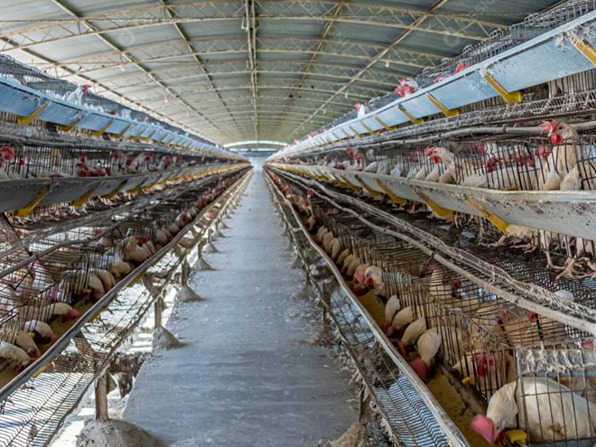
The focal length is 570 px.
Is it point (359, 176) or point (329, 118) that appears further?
point (329, 118)

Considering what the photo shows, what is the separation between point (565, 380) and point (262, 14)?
31.7 feet

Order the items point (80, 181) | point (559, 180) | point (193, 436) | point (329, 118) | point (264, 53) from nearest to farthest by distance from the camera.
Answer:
point (559, 180) < point (193, 436) < point (80, 181) < point (264, 53) < point (329, 118)

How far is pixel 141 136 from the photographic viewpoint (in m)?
11.8

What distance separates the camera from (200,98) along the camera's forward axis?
2149 centimetres

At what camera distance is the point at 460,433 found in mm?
1948

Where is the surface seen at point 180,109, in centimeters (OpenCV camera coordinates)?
(-489, -468, 2339)

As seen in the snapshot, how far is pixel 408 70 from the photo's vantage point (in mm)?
14614

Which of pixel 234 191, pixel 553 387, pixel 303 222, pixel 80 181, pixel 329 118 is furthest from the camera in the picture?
pixel 329 118

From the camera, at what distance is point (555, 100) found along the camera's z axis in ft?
12.3

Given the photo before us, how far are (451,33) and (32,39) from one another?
7939 mm

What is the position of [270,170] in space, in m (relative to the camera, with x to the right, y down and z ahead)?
(-1.82, -3.35, 36.44)

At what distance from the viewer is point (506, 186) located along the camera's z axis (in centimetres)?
336

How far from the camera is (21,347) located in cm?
284

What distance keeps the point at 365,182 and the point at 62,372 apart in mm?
4319

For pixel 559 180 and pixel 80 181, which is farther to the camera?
pixel 80 181

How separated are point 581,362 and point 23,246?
3.66 metres

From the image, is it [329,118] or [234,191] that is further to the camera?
[329,118]

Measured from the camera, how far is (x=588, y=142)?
292cm

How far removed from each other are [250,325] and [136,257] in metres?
1.32

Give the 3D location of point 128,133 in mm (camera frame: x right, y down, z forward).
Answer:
(-3188, -1696, 10519)

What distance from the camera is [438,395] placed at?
276 centimetres

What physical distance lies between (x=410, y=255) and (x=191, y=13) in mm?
7766
